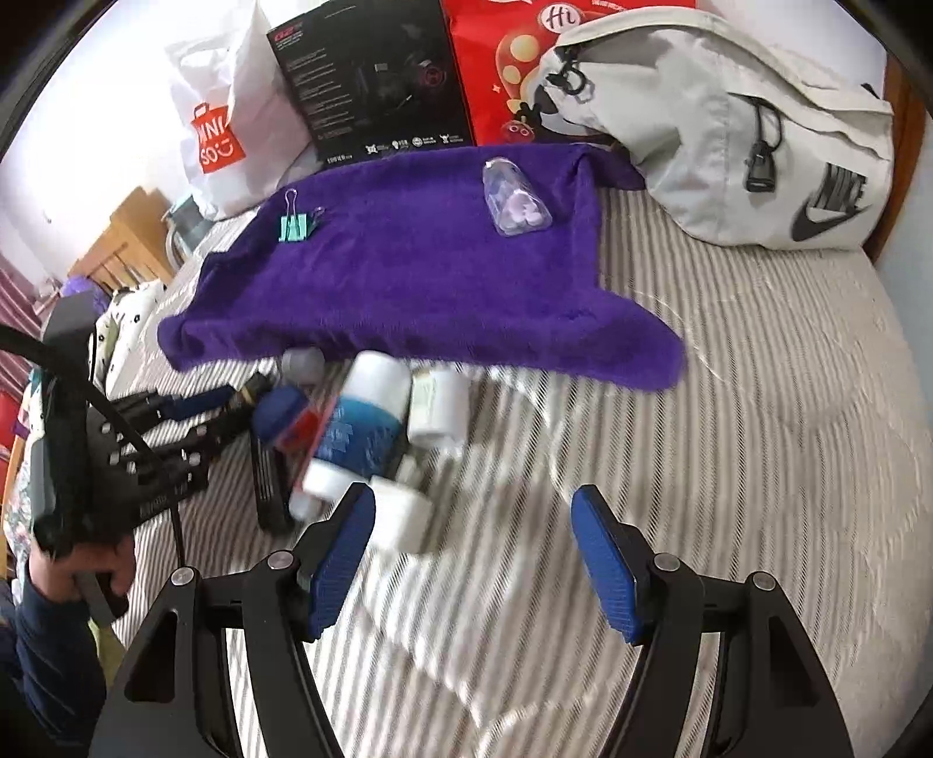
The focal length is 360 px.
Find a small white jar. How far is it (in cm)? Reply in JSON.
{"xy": [438, 408], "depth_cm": 16.2}
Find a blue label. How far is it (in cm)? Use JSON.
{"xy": [362, 431], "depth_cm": 15.9}
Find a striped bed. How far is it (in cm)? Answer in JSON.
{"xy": [728, 408], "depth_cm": 15.9}
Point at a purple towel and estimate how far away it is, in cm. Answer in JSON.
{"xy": [407, 262], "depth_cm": 24.7}
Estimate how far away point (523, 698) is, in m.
0.115
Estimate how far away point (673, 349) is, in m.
0.160
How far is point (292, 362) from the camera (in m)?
0.201
